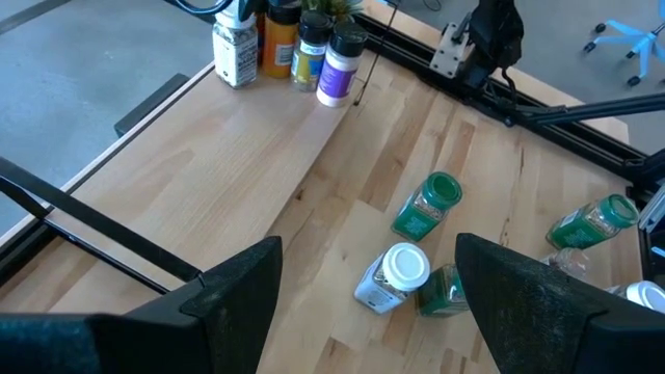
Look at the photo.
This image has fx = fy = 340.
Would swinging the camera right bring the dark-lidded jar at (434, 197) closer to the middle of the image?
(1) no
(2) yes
2

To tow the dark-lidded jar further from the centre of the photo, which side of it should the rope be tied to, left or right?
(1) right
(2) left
1

